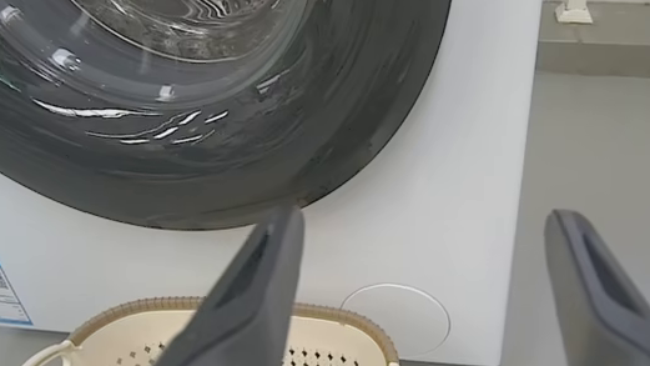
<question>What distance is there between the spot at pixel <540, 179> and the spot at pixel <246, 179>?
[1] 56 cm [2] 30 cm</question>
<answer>[1] 56 cm</answer>
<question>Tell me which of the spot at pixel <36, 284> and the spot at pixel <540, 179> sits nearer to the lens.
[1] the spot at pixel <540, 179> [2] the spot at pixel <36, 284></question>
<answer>[2] the spot at pixel <36, 284></answer>
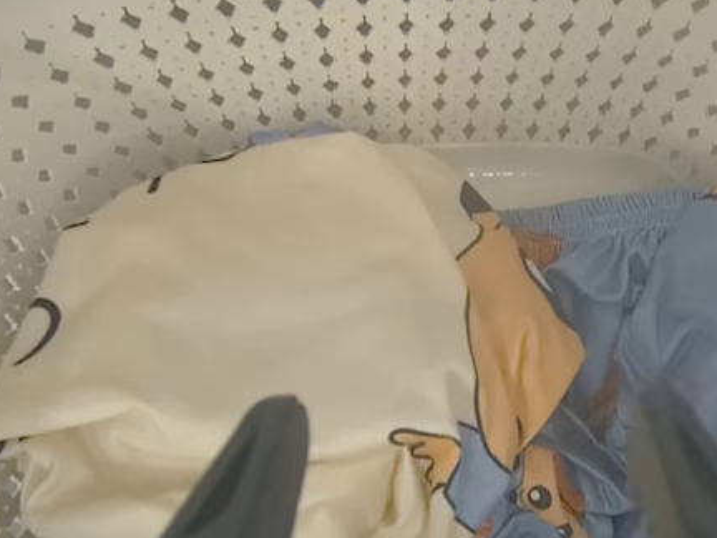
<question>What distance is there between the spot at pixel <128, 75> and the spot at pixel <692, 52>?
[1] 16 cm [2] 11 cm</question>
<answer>[1] 16 cm</answer>
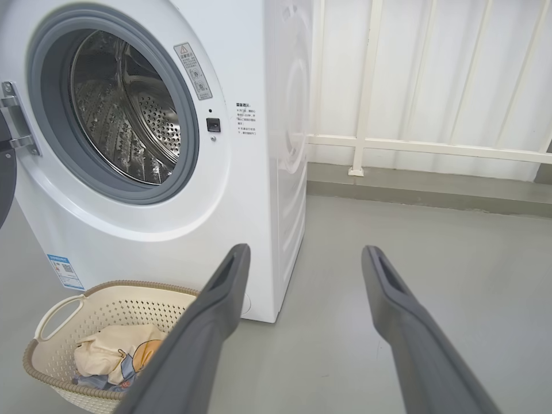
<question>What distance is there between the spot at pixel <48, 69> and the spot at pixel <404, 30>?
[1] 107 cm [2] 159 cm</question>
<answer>[1] 107 cm</answer>
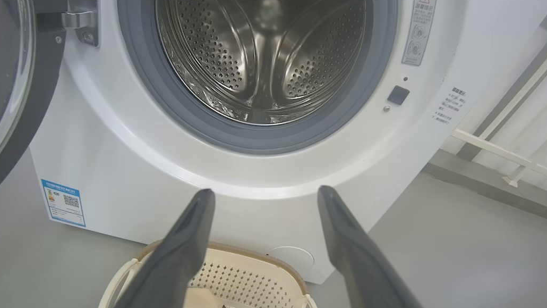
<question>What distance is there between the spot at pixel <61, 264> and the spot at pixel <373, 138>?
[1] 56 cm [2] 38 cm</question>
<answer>[1] 56 cm</answer>
